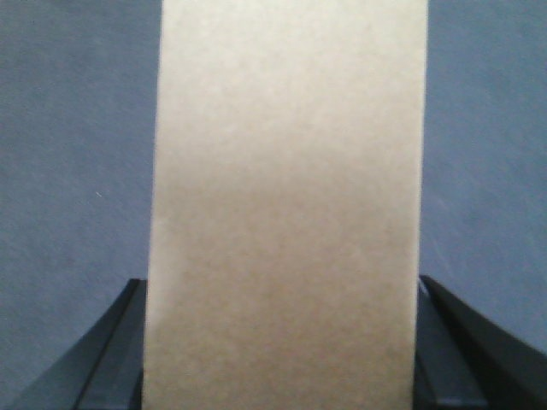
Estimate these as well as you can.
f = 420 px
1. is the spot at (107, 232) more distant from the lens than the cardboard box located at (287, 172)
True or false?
True.
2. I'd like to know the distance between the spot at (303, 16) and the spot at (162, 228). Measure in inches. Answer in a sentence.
They're about 1.8 inches apart.
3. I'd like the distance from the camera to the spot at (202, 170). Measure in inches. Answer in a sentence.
The spot at (202, 170) sits about 3.0 inches away.
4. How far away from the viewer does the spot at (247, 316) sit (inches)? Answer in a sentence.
I'd estimate 3.0 inches.
